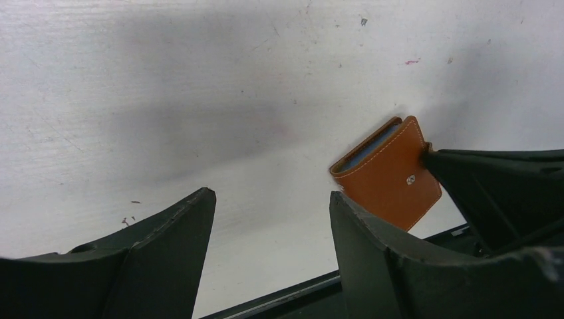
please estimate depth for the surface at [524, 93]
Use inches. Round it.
Maybe 11 in.

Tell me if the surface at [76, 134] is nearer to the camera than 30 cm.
Yes

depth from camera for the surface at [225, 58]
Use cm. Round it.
Looks like 16 cm.

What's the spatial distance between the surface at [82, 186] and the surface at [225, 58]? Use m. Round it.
approx 0.11 m

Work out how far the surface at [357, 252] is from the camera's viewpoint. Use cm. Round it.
10 cm or so.

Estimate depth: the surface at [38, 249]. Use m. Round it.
0.17 m from the camera.

